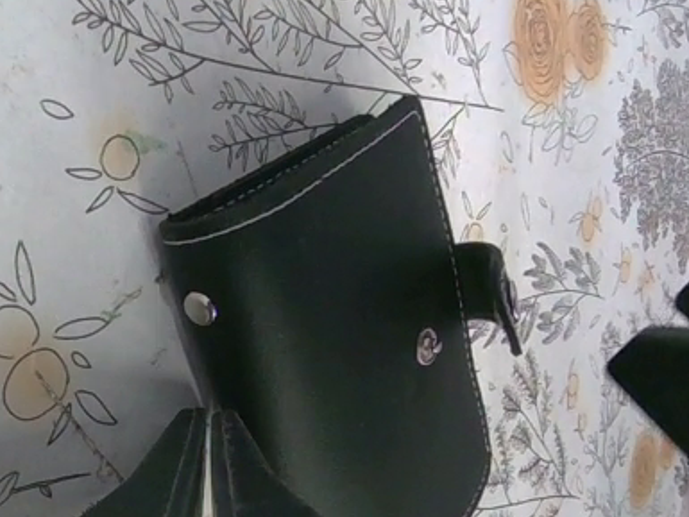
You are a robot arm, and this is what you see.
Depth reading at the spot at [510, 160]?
Roughly 25.7 centimeters.
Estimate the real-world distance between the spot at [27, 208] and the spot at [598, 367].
Roughly 26.4 centimeters.
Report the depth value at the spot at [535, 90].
Roughly 26.9 centimeters.
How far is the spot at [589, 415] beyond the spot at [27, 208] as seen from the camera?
Roughly 20.6 centimeters.
